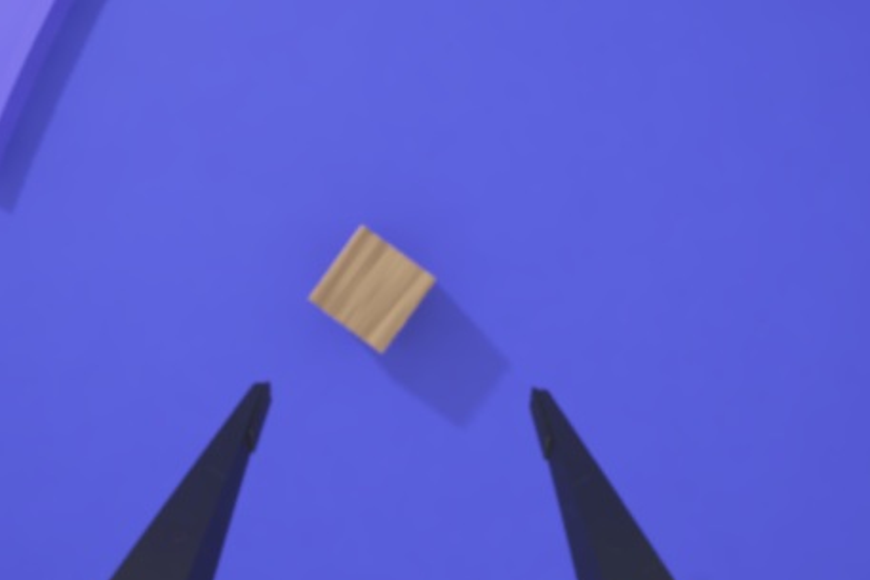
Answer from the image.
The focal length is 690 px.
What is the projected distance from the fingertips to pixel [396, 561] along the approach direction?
Around 4.8 cm
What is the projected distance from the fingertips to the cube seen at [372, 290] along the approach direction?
Around 5.7 cm
